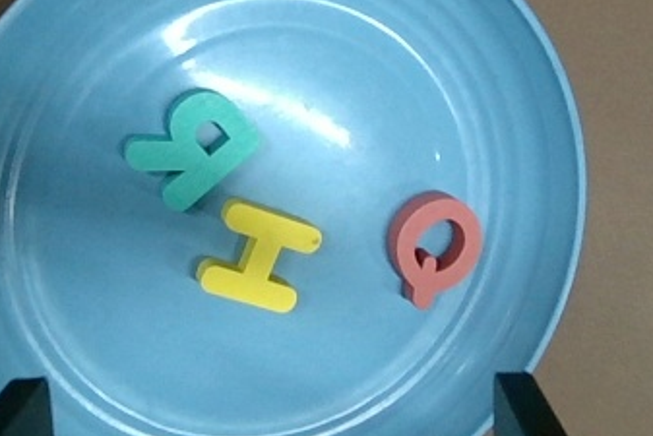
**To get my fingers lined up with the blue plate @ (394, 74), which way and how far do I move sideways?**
Right 1.3in.

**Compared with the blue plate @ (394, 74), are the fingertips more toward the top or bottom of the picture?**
Bottom.

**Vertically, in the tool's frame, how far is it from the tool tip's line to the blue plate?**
Up 2.5in.

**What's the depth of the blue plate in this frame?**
About 9.4in.

